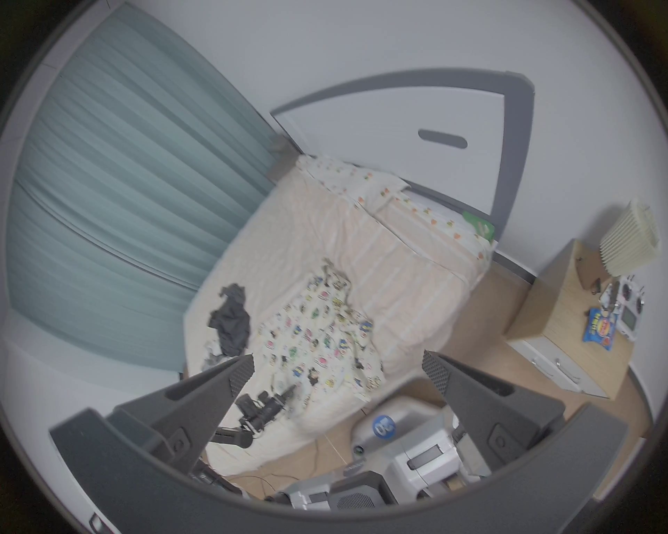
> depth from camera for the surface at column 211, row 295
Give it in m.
1.278
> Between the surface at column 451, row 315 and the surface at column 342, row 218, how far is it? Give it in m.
0.523
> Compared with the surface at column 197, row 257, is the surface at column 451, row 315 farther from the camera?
No.
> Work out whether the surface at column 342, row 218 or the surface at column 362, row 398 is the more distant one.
surface at column 342, row 218
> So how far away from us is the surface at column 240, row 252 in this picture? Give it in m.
1.257
